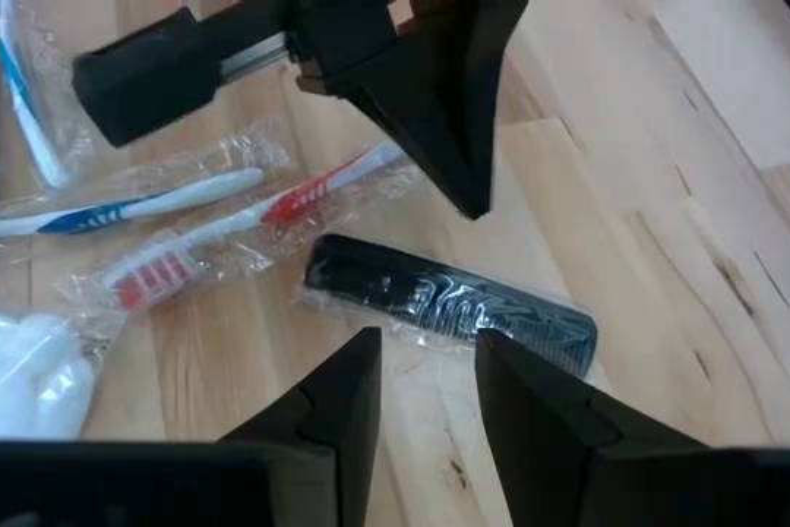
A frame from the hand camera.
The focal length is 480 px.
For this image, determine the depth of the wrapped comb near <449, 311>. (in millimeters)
about 204 millimeters
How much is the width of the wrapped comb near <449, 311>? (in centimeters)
about 3.0 centimeters
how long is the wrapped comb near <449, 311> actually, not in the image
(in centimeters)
about 13.0 centimeters
